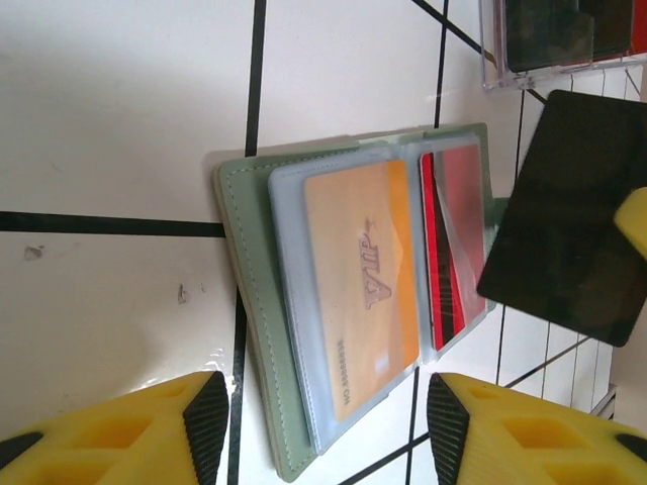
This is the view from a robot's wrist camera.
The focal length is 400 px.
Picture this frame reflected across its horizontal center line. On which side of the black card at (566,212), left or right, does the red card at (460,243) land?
Left.

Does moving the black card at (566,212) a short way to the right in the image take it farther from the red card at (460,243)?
Yes.

